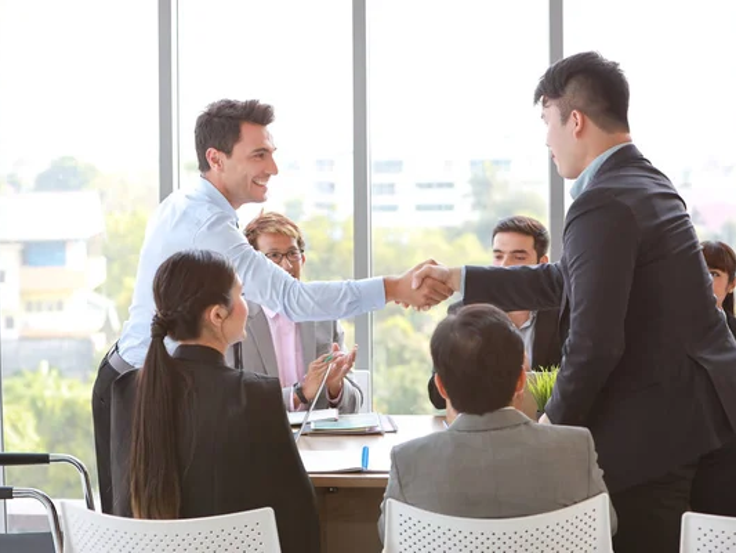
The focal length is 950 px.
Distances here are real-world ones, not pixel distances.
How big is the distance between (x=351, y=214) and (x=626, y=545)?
101 inches

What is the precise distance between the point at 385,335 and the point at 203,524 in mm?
2716

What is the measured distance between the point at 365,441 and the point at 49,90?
2.69 m

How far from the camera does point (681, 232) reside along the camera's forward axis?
1.99 m

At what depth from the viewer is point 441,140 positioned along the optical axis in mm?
4239

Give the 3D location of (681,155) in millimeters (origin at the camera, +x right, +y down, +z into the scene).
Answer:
(1379, -532, 4163)

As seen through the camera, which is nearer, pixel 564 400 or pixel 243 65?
pixel 564 400

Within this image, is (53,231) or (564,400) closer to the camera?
(564,400)

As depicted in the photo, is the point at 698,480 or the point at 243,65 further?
the point at 243,65

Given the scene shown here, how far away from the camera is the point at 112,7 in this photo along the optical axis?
440cm

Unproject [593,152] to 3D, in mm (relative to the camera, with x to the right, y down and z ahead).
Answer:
(503, -276, 2116)

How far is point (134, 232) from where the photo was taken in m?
4.46

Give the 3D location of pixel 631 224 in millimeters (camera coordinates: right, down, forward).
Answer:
(536, -105, 1923)

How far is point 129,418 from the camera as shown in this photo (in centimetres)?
212

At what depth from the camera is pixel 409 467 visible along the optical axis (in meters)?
1.74

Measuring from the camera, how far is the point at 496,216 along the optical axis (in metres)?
4.26

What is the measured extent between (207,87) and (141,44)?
37 cm

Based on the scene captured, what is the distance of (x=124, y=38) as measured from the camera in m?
4.41

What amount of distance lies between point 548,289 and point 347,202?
6.03 ft

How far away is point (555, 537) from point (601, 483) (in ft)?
0.61

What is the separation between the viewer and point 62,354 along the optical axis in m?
4.50
